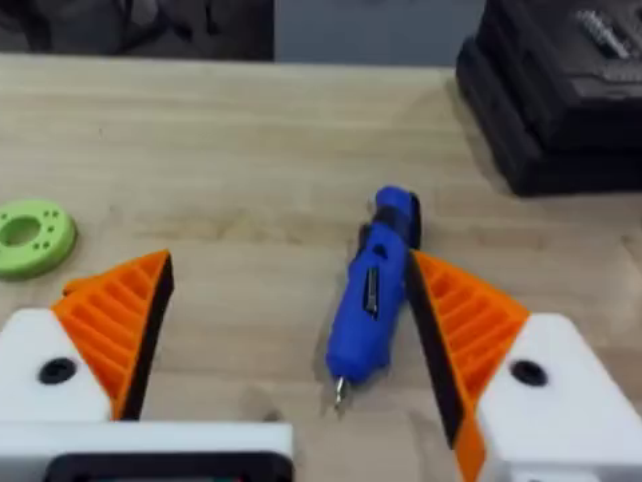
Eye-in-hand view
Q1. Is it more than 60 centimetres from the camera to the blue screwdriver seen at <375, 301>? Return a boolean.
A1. False

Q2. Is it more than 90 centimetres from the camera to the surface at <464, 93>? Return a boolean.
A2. False

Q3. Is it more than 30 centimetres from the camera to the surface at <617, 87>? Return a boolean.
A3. True

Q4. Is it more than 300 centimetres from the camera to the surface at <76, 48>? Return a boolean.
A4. False

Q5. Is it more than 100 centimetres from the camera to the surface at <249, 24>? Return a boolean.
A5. True

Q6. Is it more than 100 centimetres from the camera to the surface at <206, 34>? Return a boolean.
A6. True

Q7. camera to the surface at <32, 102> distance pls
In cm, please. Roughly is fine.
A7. 59 centimetres.

